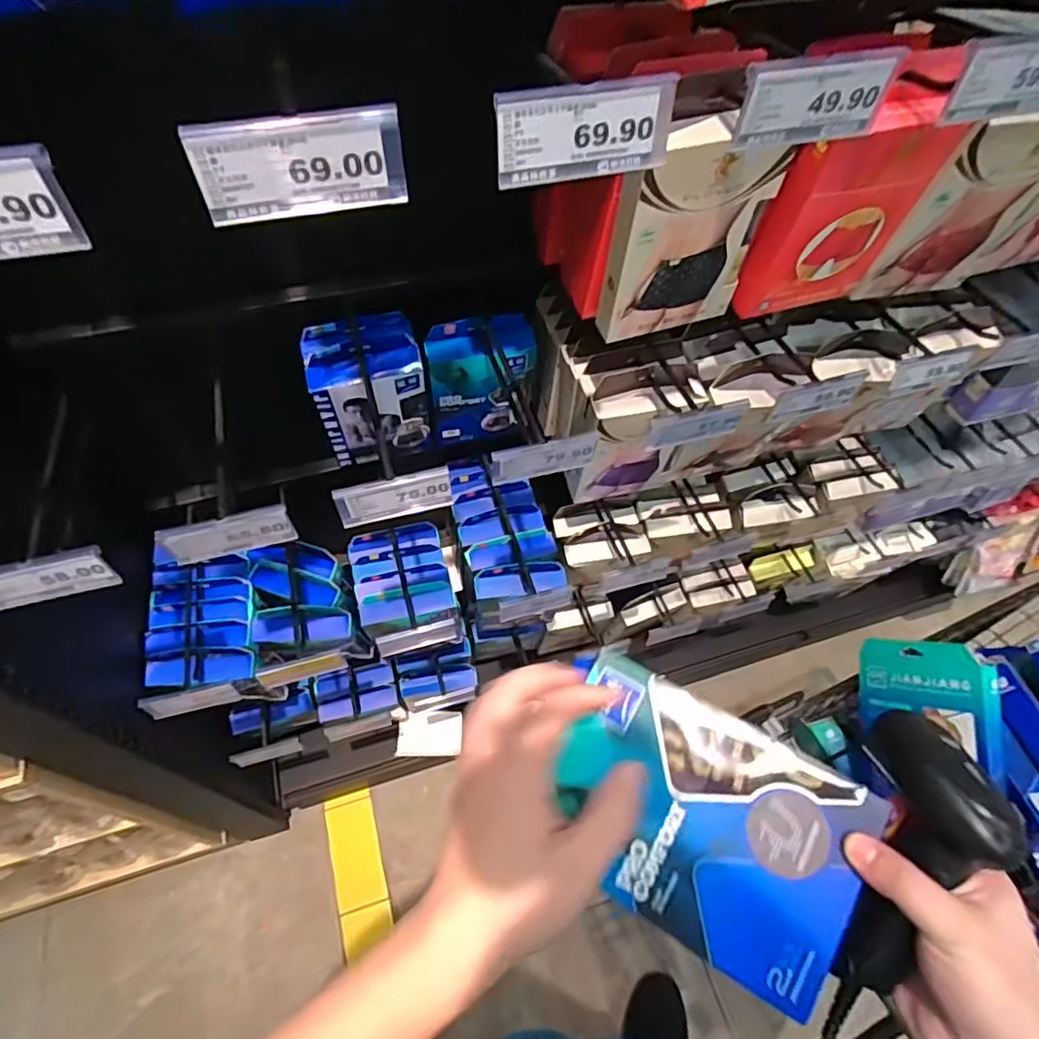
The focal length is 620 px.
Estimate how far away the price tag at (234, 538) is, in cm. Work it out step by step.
Endpoints: (156, 551), (290, 521)
Physical size ≈ 11.6 cm
Size in the image = √((290 − 156)² + (551 − 521)²) = 137 px
Distance from the camera = focal length × physical size ÷ size in the image = 620 × 11.6 ÷ 137 = 52.5 cm
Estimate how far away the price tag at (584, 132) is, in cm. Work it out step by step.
Endpoints: (496, 140), (671, 119)
Physical size ≈ 9.8 cm
Size in the image = √((671 − 496)² + (140 − 119)²) = 176 px
Distance from the camera = focal length × physical size ÷ size in the image = 620 × 9.8 ÷ 176 = 34.5 cm
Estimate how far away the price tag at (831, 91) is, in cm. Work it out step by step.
Endpoints: (733, 142), (908, 49)
Physical size ≈ 11.9 cm
Size in the image = √((908 − 733)² + (142 − 49)²) = 198 px
Distance from the camera = focal length × physical size ÷ size in the image = 620 × 11.9 ÷ 198 = 37.3 cm
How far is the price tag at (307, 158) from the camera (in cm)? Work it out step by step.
Endpoints: (194, 178), (402, 151)
Physical size ≈ 10.6 cm
Size in the image = √((402 − 194)² + (178 − 151)²) = 210 px
Distance from the camera = focal length × physical size ÷ size in the image = 620 × 10.6 ÷ 210 = 31.3 cm
